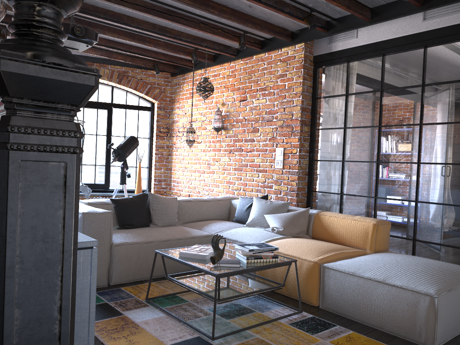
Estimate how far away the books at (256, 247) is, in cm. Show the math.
Edge pixels: (235, 249), (276, 246)
Physical size ≈ 30.2 cm
Apparent size = √((276 - 235)² + (249 - 246)²) = 41 px
Focal length ≈ 400 px
Depth = focal length × physical size / apparent size = 400 × 30.2 / 41 = 294.6 cm
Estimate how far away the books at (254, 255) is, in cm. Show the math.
Edge pixels: (236, 254), (278, 256)
Physical size ≈ 31.3 cm
Apparent size = √((278 - 236)² + (256 - 254)²) = 42 px
Depth = focal length × physical size / apparent size = 400 × 31.3 / 42 = 298.1 cm
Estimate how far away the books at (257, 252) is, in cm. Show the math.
Edge pixels: (235, 249), (278, 248)
Physical size ≈ 31.0 cm
Apparent size = √((278 - 235)² + (249 - 248)²) = 43 px
Depth = focal length × physical size / apparent size = 400 × 31.0 / 43 = 288.4 cm
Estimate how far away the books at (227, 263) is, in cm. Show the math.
Edge pixels: (213, 265), (240, 265)
Physical size ≈ 18.1 cm
Apparent size = 240 - 213 = 27 px
Depth = focal length × physical size / apparent size = 400 × 18.1 / 27 = 268.1 cm
